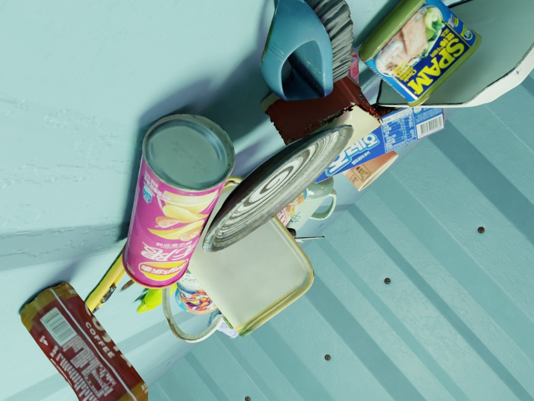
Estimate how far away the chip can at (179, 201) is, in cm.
46.1
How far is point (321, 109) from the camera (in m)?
0.522
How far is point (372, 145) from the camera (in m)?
0.668
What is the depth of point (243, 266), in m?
0.574
